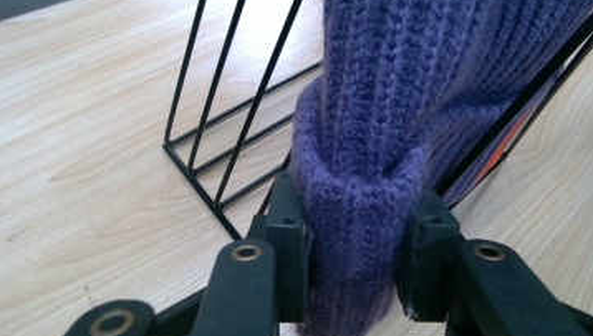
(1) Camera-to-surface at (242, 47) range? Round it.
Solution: Approx. 0.32 metres
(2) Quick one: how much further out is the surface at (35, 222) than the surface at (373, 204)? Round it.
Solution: Approx. 0.15 metres
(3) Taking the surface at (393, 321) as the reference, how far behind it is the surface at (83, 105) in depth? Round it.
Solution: Approx. 0.08 metres
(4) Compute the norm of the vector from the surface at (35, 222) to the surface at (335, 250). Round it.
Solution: Approx. 0.22 metres
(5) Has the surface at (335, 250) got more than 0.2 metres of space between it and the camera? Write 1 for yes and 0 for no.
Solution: 0
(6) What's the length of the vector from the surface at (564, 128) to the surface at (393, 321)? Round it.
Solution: Approx. 0.22 metres
